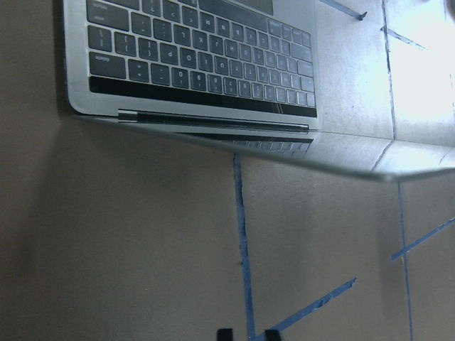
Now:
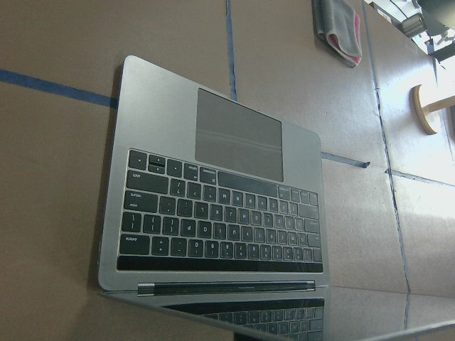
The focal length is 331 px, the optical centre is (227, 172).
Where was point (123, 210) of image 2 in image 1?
[87, 23]
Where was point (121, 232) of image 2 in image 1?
[89, 49]
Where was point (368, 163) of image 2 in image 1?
[364, 15]
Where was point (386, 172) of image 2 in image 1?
[381, 29]
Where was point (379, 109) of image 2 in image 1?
out of view
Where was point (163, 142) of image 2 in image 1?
out of view
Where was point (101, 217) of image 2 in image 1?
[61, 29]
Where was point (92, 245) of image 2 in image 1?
[55, 61]
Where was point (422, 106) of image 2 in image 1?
out of view
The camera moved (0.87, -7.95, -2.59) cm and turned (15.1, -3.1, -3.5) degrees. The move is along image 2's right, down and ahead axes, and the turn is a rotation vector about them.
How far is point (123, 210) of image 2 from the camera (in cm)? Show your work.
Match in image 1: (87, 23)
Lens distortion: small
Corrected for the turn = (87, 23) rotated by (-15.1, 3.1, 3.5) degrees = (124, 114)
Disparity in y = 114 - 210 = -96 px
Pixels from centre = 114 - 172 = -58 px
Depth = (focal length * move down - pixels from centre * move ahead) / disparity = (331 * (-7.95) - (-58) * (-2.59)) / (-96) = (-2631.45 - 150.22) / (-96) = -2781.67 / (-96) = 29.0 cm
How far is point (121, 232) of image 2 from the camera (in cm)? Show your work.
Match in image 1: (89, 49)
Lens distortion: small
Corrected for the turn = (89, 49) rotated by (-15.1, 3.1, 3.5) degrees = (122, 136)
Disparity in y = 136 - 232 = -96 px
Pixels from centre = 136 - 172 = -36 px
Depth = (focal length * move down - pixels from centre * move ahead) / disparity = (331 * (-7.95) - (-36) * (-2.59)) / (-96) = (-2631.45 - 93.24) / (-96) = -2724.69 / (-96) = 28.4 cm
